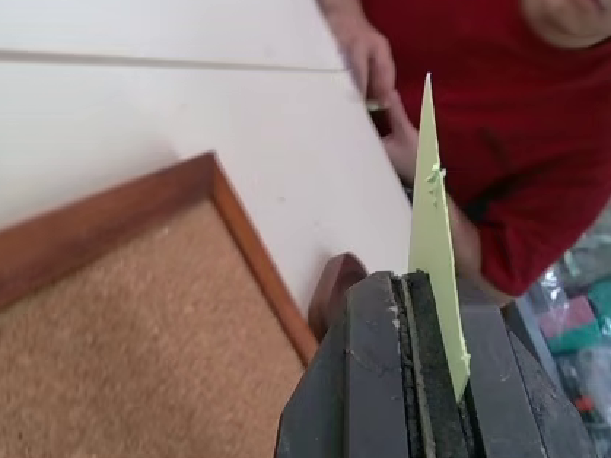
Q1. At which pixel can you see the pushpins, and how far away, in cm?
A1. The camera can't see the pushpins from here.

Q2. The green note or the spot at pixel [477, 244], which one's closer?
A2. The nearer to the camera, of the spot at pixel [477, 244] and the green note, is the green note.

